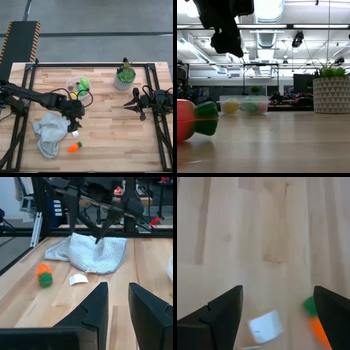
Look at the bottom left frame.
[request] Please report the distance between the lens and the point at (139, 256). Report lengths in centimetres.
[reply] 55.6 centimetres
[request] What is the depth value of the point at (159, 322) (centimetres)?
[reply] 6.4 centimetres
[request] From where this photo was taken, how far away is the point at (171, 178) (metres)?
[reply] 3.481 metres
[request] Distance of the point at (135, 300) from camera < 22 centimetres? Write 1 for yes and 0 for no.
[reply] 1
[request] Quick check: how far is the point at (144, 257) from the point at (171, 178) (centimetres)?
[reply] 377.6 centimetres
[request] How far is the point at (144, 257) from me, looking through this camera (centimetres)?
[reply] 54.5 centimetres
